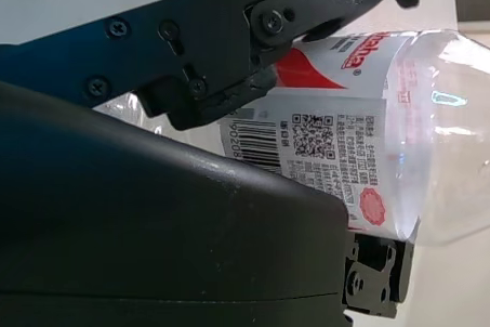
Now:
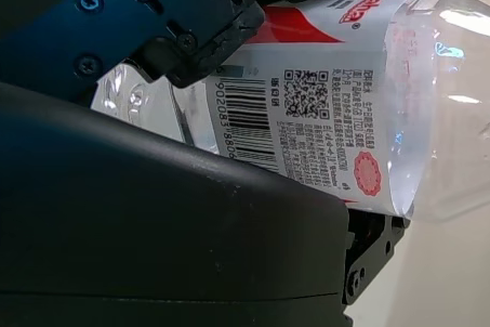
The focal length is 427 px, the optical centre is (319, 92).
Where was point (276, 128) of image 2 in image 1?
moved
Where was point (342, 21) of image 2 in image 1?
moved
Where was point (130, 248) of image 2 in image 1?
on the gripper
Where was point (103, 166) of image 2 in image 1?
on the gripper
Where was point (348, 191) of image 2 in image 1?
moved
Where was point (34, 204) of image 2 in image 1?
on the gripper
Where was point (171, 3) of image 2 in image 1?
moved
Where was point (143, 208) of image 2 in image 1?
on the gripper
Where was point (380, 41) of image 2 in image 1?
moved
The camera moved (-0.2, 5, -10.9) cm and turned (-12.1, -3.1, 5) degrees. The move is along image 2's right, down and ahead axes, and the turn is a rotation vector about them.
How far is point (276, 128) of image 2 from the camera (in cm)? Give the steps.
Match in image 1: it moved, so can't triangulate
Estimated depth ≈ 9.7 cm
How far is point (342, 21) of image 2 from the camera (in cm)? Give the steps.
Match in image 1: it moved, so can't triangulate
Estimated depth ≈ 9.3 cm
